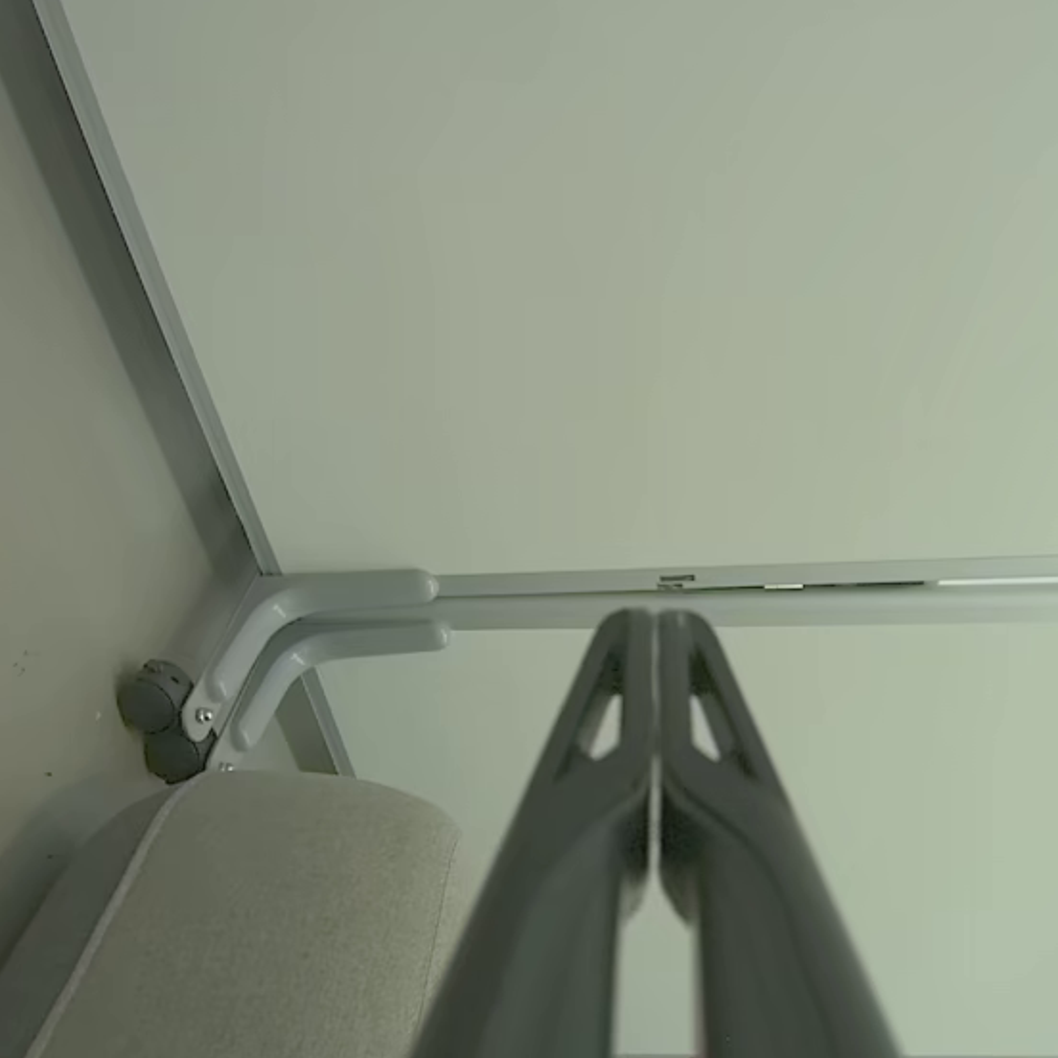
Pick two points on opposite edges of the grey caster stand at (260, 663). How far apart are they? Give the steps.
Physical size ≈ 29.5 cm
Edge pixels: (139, 732), (423, 572)
Apparent size = sqrt((423 - 139)^2 + (732 - 572)^2) = 326 px
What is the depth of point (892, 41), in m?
0.64
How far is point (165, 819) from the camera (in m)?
0.70
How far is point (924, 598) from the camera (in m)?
0.94
